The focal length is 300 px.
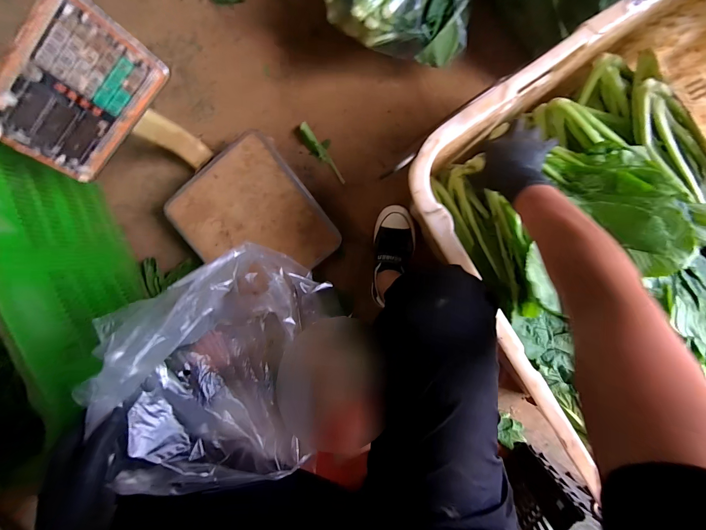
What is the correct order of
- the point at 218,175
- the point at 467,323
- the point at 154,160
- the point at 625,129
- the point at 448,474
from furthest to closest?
the point at 154,160, the point at 218,175, the point at 625,129, the point at 448,474, the point at 467,323

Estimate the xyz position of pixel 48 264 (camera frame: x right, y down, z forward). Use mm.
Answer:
(-583, 0, 583)

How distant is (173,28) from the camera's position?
803mm

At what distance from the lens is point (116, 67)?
45.8 centimetres

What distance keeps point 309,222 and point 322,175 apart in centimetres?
15.6

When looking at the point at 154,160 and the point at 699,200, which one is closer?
the point at 699,200

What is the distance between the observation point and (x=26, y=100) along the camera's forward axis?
44.8 cm

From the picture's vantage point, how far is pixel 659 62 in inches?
18.73

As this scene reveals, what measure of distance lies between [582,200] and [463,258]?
0.219 metres

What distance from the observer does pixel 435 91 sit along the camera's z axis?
0.749 m

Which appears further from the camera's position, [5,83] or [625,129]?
[625,129]

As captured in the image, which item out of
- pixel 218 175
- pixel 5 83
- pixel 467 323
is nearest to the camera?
pixel 467 323

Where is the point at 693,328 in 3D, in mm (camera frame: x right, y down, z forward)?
(565, 105, 506)

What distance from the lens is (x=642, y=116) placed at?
1.551 ft

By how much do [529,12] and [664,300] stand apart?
626 mm

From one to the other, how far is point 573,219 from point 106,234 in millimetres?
935

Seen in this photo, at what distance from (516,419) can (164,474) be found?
0.800 metres

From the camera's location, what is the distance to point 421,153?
0.409m

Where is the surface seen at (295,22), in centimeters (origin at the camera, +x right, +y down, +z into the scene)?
(-14.8, -62.2, 78.1)

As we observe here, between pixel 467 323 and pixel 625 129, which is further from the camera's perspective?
pixel 625 129

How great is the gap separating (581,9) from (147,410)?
3.009 feet

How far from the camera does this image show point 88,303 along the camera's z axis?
2.062ft

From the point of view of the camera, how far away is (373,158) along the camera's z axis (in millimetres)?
736
